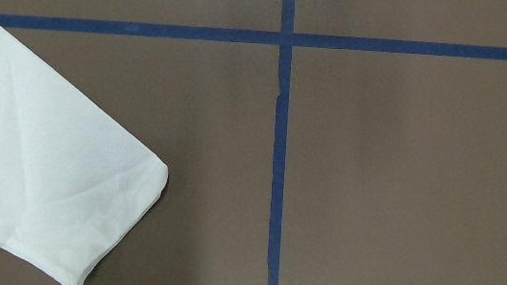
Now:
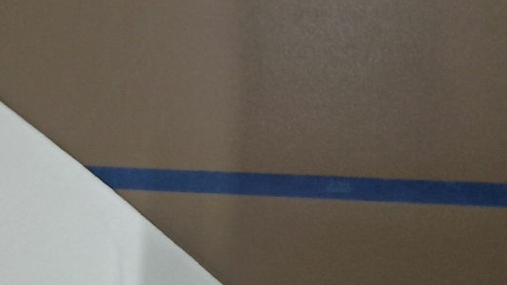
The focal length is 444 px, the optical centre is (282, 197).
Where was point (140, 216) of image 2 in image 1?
[19, 43]
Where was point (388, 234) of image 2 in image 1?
[159, 55]
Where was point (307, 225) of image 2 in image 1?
[115, 50]
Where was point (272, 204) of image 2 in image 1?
[95, 38]
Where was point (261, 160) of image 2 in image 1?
[89, 12]
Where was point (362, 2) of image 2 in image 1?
out of view
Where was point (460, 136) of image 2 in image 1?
[199, 2]
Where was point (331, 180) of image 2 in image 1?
[128, 25]
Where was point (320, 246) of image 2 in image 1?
[122, 61]
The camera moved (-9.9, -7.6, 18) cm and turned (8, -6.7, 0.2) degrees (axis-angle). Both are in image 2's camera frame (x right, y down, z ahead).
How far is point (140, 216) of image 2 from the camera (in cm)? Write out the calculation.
Same point in image 1: (19, 43)
Lens distortion: small
With the camera's turn undone = (19, 43) rotated by (-8, 6.7, -0.2) degrees = (92, 117)
Disparity in y = 117 - 216 = -99 px
Pixels from centre = 117 - 197 = -80 px
Depth = (focal length * move down - pixels from centre * move ahead) / disparity = (444 * (-7.6) - (-80) * 18) / (-99) = (-3374.4 - (-1440)) / (-99) = -1934.4 / (-99) = 19.5 cm
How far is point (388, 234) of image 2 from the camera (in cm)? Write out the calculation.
Same point in image 1: (159, 55)
Lens distortion: small
With the camera's turn undone = (159, 55) rotated by (-8, 6.7, -0.2) degrees = (216, 124)
Disparity in x = 216 - 388 = -172 px
Pixels from centre = 216 - 282 = -66 px
Depth = (focal length * move right - pixels from centre * move ahead) / disparity = (444 * (-9.9) - (-66) * 18) / (-172) = (-4395.6 - (-1188)) / (-172) = -3207.6 / (-172) = 18.6 cm
